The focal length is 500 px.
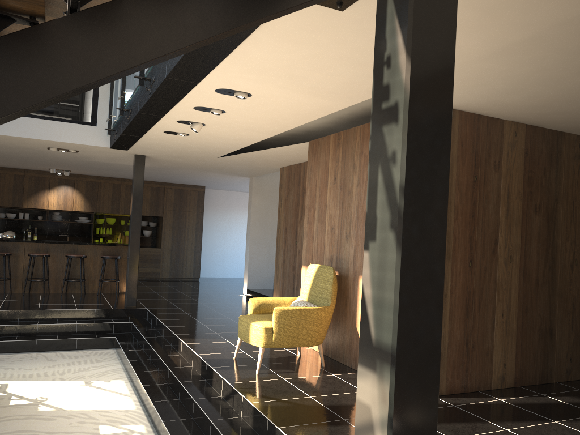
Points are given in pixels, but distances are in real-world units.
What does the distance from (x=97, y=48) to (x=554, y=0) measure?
7.35 feet

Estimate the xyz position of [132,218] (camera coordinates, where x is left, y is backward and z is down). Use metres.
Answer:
(2.76, -8.82, -0.11)

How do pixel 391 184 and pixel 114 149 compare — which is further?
pixel 114 149

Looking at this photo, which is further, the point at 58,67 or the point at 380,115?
the point at 58,67

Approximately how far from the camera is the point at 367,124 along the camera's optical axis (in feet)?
18.0

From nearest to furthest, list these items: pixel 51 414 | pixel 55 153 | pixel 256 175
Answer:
pixel 51 414 → pixel 55 153 → pixel 256 175

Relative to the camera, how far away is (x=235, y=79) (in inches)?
165

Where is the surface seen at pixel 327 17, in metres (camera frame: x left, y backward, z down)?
(-0.22, -2.92, -1.20)

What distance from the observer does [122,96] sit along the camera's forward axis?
20.3 feet

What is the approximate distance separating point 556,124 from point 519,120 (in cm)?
44

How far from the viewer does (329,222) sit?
612cm

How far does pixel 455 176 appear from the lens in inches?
187

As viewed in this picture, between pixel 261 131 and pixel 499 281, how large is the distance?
326 centimetres

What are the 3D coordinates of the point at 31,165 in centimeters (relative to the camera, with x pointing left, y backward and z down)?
(596, -1157, -135)

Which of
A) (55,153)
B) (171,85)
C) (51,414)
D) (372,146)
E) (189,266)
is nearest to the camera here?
(372,146)

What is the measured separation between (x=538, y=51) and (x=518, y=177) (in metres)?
2.10

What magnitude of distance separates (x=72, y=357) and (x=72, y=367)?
23.8 inches

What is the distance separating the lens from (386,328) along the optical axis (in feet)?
4.67

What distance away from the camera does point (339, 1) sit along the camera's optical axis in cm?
268

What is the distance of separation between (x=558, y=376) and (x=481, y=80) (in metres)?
3.44

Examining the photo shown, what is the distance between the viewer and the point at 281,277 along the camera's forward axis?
924 cm

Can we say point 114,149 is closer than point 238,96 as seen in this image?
No

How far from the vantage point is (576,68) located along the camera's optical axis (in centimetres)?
351
